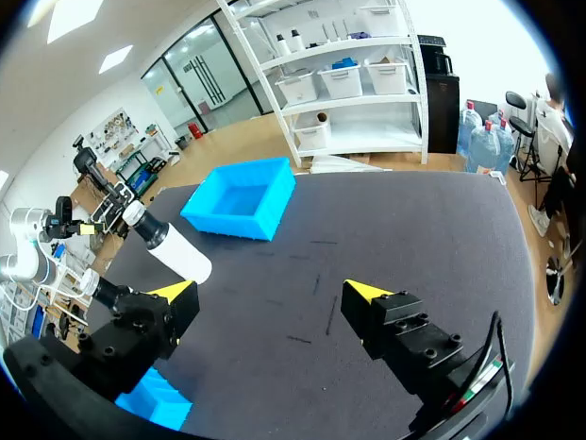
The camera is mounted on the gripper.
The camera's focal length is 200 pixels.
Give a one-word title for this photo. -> Workshop
Is the surface at [346, 177] farther from the camera than the bottle at [170, 246]? Answer yes or no. -> Yes
Can you tell me whether the surface at [245, 315] or the surface at [213, 59] is closer to the camera? -> surface at [245, 315]
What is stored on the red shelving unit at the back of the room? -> The shelving unit is white, not red; it holds bins.
how far away is the bottle at [170, 246] from the surface at [213, 59]
Answer in centimeters. Round it. Number only. -> 390
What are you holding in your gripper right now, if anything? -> I'm not holding anything; my gripper's jaws are open with nothing between them.
Using depth, how far is the surface at [346, 186] from the surface at [245, 315] in centimeters? Round it. Number only. -> 31
